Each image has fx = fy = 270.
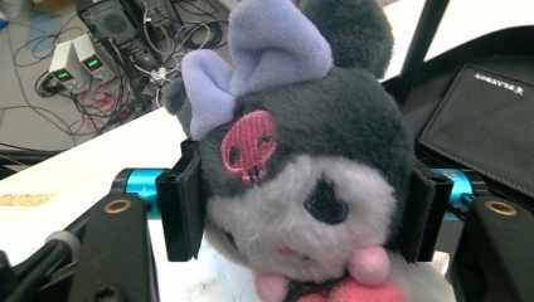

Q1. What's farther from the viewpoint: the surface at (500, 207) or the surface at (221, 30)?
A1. surface at (221, 30)

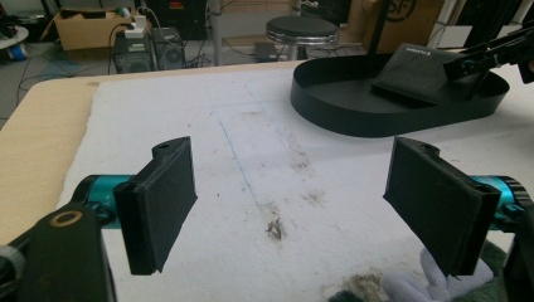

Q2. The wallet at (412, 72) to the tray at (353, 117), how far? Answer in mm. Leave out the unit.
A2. 165

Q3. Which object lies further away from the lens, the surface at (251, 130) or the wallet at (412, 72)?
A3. wallet at (412, 72)

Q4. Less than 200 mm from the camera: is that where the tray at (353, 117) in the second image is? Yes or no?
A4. no

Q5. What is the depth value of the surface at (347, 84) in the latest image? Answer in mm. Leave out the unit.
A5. 392

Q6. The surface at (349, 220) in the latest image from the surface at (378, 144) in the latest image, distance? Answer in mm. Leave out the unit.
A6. 113

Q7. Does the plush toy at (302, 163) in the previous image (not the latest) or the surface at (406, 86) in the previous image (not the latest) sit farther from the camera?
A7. surface at (406, 86) in the previous image (not the latest)

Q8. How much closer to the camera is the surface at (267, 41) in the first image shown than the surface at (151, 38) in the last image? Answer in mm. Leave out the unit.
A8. 1379

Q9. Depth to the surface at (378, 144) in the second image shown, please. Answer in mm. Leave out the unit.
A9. 280

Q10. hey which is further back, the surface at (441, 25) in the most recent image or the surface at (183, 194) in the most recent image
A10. surface at (441, 25) in the most recent image

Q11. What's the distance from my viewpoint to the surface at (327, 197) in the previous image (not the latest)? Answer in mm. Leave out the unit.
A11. 78

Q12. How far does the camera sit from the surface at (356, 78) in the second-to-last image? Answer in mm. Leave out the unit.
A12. 81

